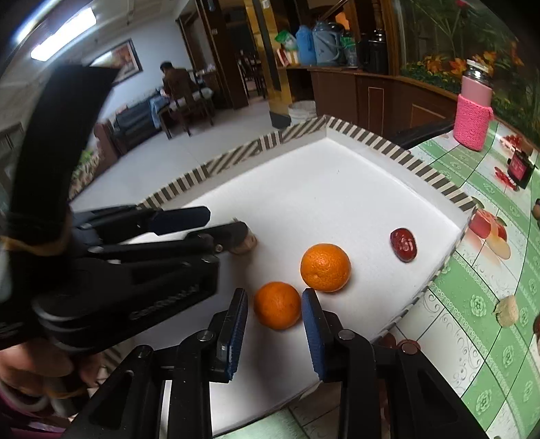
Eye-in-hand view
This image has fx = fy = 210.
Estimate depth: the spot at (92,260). 6.1 centimeters
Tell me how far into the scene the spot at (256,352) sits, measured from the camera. 12.2 centimeters
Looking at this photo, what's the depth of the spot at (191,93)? 250.2 centimeters
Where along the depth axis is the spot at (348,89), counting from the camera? 112.4 centimeters
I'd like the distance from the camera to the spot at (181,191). 22.2 centimeters
